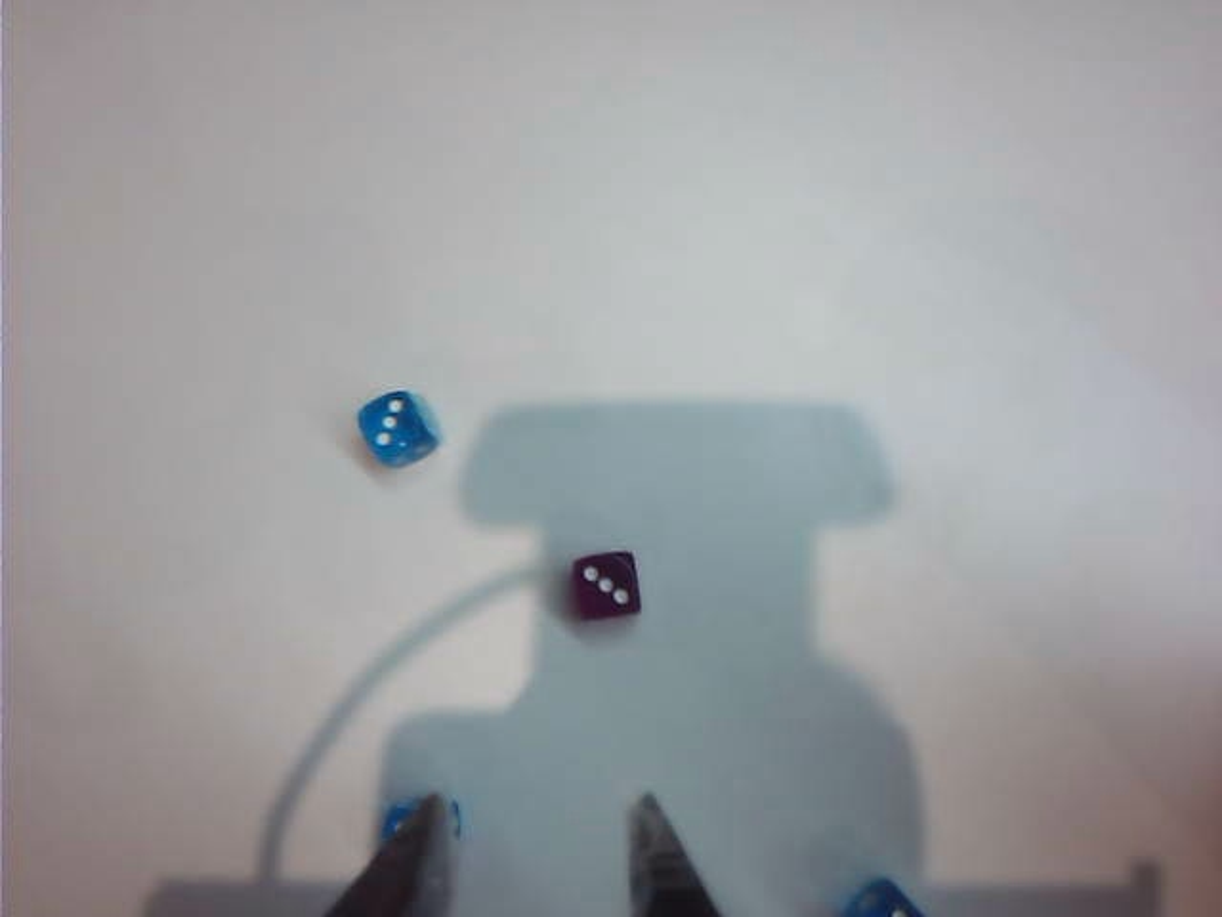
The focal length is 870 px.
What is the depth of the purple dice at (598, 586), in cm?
16.3
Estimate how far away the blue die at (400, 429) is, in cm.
17.2
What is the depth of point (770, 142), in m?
0.191
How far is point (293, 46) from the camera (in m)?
0.200
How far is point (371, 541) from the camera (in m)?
0.177
